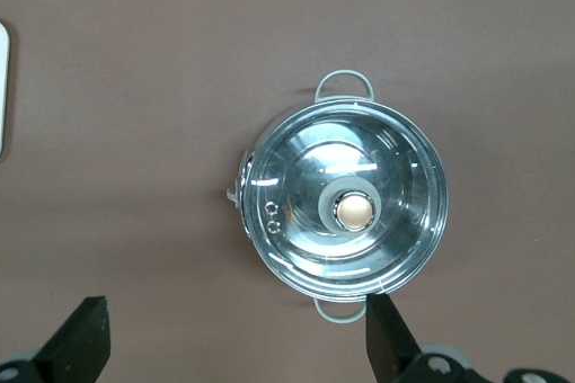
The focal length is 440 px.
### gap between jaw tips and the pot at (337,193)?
Distance is 317 millimetres.

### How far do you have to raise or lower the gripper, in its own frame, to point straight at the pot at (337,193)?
Move 29 millimetres down.

